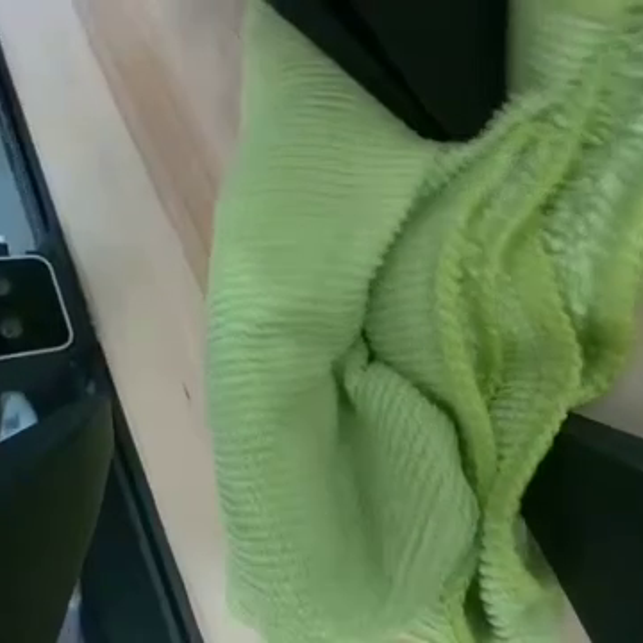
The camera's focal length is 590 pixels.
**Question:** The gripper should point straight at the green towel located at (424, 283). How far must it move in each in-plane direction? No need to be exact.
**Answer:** 2 cm to the right, then 3 cm up

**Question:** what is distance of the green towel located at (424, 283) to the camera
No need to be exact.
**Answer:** 10 cm

